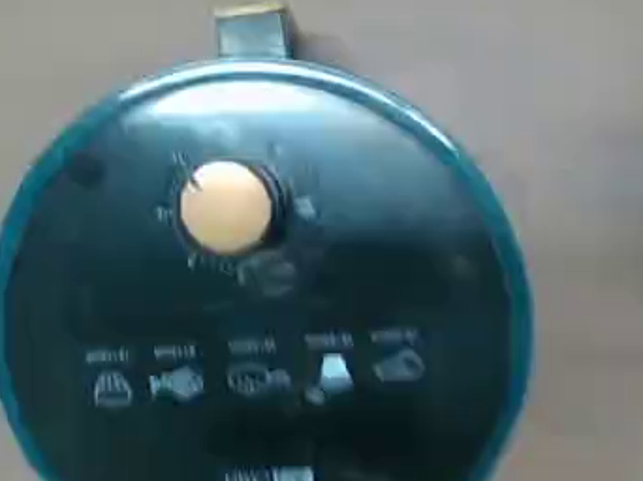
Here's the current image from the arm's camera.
Set the gripper width for the knob located at (226, 201): how wide is it?
=> 3.2 centimetres or so.
distance camera the knob located at (226, 201)
=> 24.6 centimetres from the camera.
